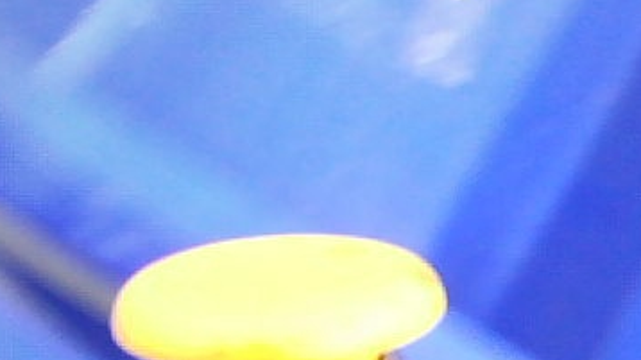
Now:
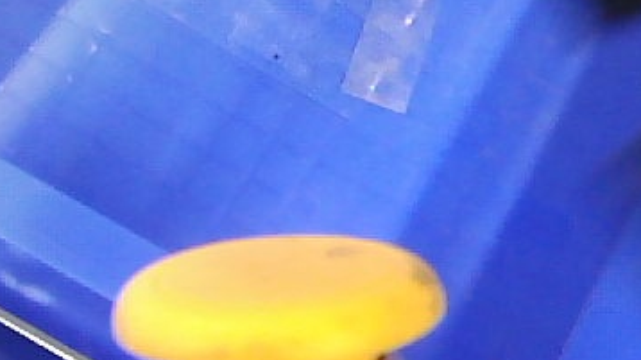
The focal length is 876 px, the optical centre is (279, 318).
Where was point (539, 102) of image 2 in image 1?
[589, 81]
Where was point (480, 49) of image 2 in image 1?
[531, 25]
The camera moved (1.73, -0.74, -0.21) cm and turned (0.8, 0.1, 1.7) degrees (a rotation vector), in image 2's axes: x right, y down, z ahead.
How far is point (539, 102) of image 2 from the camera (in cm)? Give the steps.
Match in image 1: (589, 81)
Lens distortion: small
Without the rotation = (589, 81) rotated by (-0.8, -0.1, -1.7) degrees = (579, 85)
Parallax in x = 579 − 539 = 40 px
Pixels from centre = 579 − 279 = 300 px
Depth = (focal length × move right − pixels from centre × move ahead) / parallax = (876 × 1.73 − 300 × (-0.21)) / 40 = (1515.48 − (-63)) / 40 = 1578.48 / 40 = 39.5 cm
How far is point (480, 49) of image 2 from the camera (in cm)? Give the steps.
Match in image 1: (531, 25)
Lens distortion: small
Without the rotation = (531, 25) rotated by (-0.8, -0.1, -1.7) degrees = (520, 31)
Parallax in x = 520 − 480 = 40 px
Pixels from centre = 520 − 279 = 241 px
Depth = (focal length × move right − pixels from centre × move ahead) / parallax = (876 × 1.73 − 241 × (-0.21)) / 40 = (1515.48 − (-50.61)) / 40 = 1566.09 / 40 = 39.2 cm
